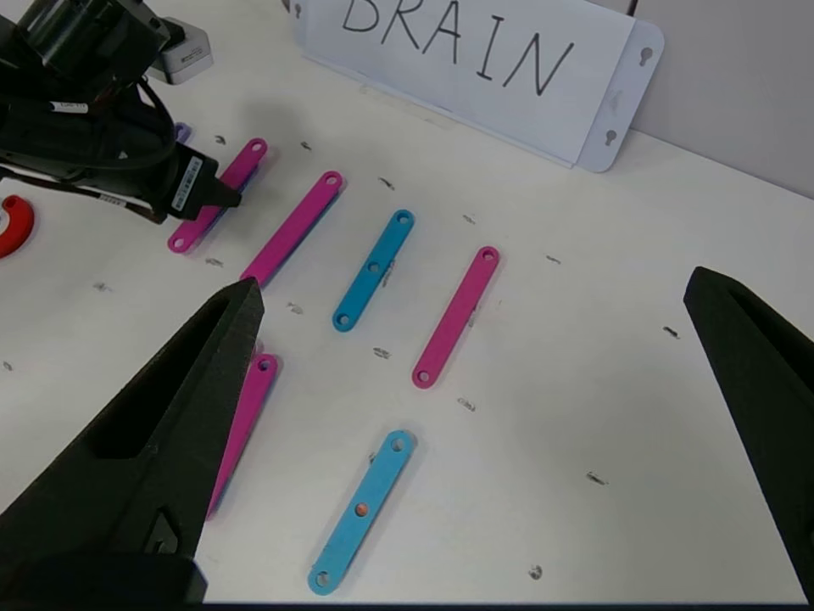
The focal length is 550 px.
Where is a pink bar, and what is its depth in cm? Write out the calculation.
Location: (478, 277)
Edges: (418, 387), (494, 247)
Size in the image = sqrt((494 - 418)^2 + (387 - 247)^2) = 159 px
Real size ≈ 13.0 cm
Depth = focal length * real size / size in the image = 550 * 13.0 / 159 = 45.0 cm
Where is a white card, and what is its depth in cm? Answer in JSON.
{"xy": [451, 52], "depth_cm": 48.0}
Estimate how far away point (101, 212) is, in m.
0.50
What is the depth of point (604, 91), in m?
0.43
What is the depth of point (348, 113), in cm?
52.4
